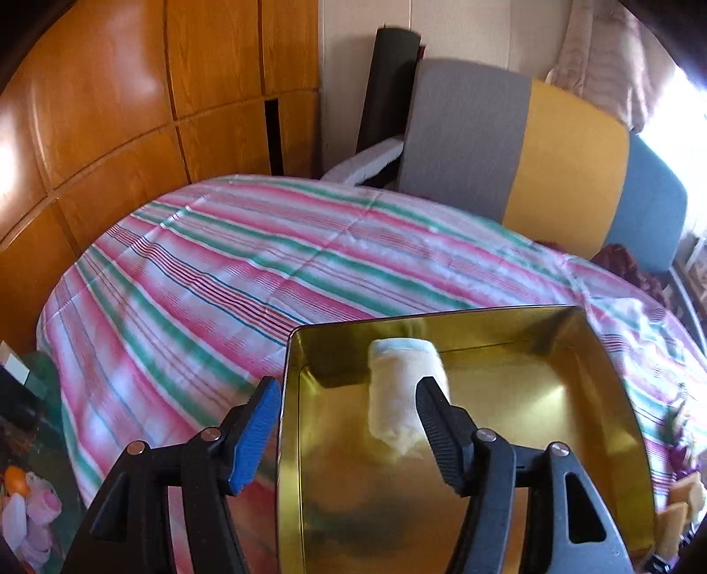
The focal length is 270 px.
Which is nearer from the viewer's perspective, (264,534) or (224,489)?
(224,489)

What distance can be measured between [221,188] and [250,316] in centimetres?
37.8

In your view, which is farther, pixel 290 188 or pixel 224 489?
pixel 290 188

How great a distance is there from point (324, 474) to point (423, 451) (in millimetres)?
72

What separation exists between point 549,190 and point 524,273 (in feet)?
1.90

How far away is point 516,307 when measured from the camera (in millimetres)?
195

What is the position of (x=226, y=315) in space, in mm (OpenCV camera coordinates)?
(-124, 8, 259)

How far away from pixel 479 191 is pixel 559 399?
29.05 inches

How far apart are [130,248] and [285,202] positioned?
0.29m

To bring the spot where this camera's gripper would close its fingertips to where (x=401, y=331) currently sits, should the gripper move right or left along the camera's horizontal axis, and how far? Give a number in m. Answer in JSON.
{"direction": "right", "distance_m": 0.041}

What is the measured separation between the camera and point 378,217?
1.225 feet

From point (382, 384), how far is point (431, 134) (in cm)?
84.4

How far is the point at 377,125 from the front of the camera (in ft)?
2.67

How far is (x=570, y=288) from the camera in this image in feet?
0.92

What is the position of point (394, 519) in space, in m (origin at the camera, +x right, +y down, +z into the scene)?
(0.032, 0.141, 0.140)

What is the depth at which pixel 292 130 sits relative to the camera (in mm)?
918

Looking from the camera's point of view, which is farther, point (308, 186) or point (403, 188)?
point (403, 188)

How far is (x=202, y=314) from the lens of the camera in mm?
260

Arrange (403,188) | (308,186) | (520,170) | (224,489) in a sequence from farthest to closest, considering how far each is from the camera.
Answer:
(403,188) → (520,170) → (308,186) → (224,489)

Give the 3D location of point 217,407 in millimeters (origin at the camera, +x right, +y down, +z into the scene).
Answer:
(-106, 82, 194)

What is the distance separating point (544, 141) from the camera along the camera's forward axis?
0.53 m

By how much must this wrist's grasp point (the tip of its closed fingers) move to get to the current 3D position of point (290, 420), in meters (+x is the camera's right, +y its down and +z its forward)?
(-0.035, 0.035, 0.027)

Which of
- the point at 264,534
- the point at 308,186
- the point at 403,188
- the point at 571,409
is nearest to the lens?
the point at 264,534

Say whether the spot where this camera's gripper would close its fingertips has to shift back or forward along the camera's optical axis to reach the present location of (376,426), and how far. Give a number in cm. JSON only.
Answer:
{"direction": "forward", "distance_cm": 2.5}

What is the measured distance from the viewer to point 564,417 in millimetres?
173

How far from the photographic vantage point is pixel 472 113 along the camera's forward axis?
0.61 meters

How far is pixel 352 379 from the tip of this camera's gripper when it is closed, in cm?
8.5
